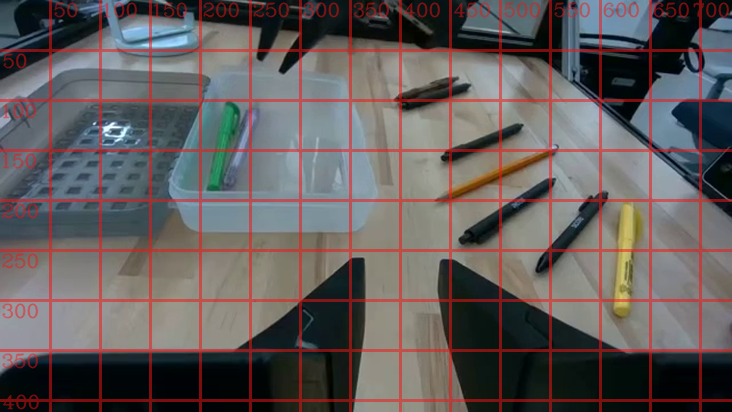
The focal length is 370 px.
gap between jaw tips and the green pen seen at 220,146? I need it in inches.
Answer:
My estimate: 10.4in.
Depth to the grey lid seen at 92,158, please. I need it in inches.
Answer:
Close to 12.0in.
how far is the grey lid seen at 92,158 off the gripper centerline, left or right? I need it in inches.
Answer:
It's 9.5in to the left.
